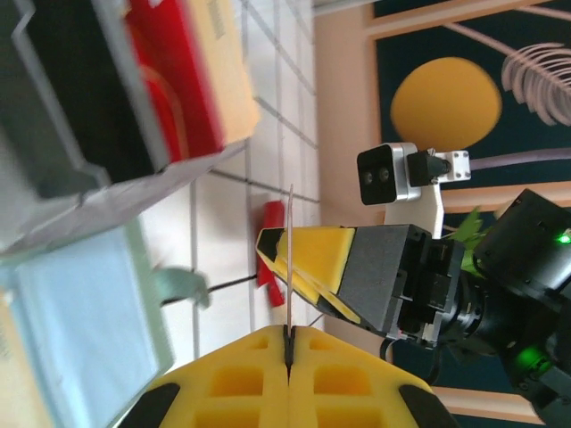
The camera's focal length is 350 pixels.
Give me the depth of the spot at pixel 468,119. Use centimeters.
The z-distance from the camera to the spot at pixel 468,119 is 63.0 centimeters.
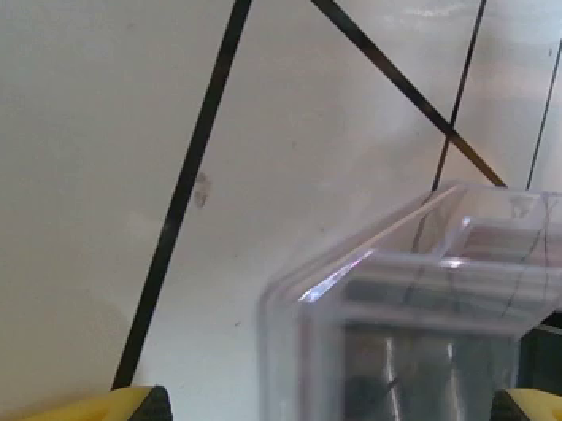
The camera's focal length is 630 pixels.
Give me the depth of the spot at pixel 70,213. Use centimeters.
The z-distance from the camera to the spot at pixel 70,213 is 8.7 centimeters.
